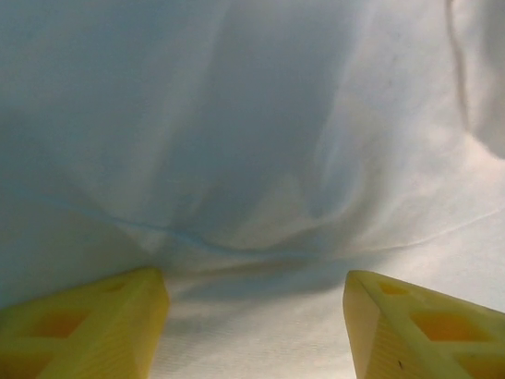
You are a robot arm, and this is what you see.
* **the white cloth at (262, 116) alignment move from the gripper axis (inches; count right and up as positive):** [0.1, 1.5]
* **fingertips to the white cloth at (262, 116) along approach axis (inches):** 1.0
